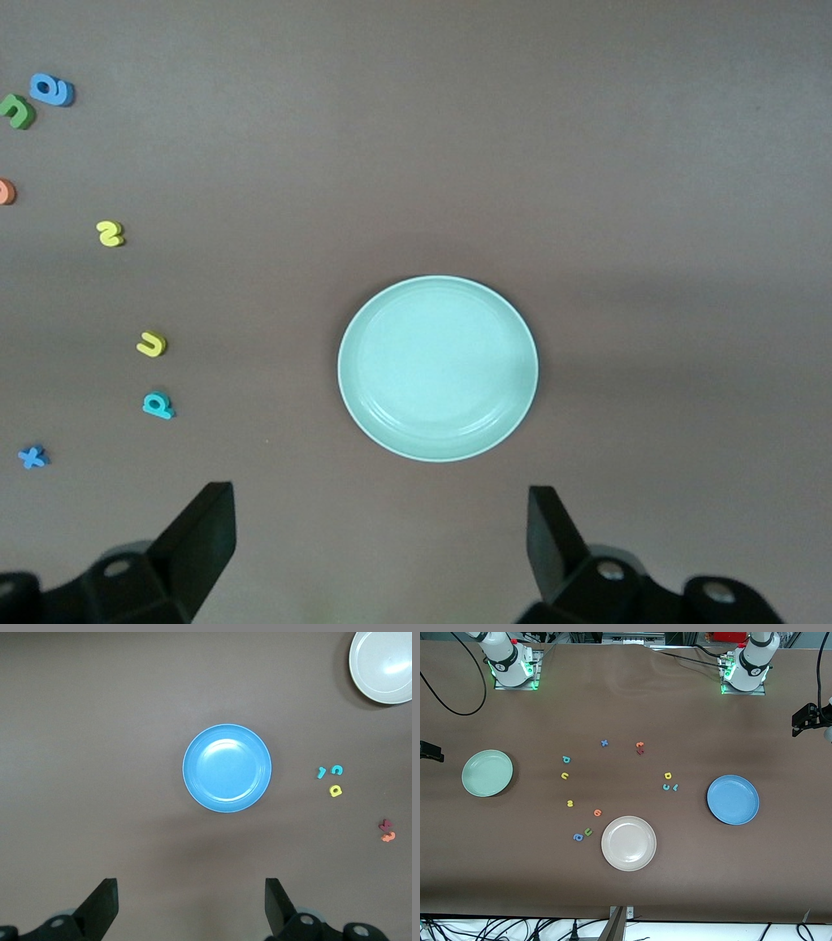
Looking down the gripper's axis, the fingertips are behind the green plate at column 438, row 368 by 351 mm.
To reach the green plate at column 438, row 368, the hand has to go right.
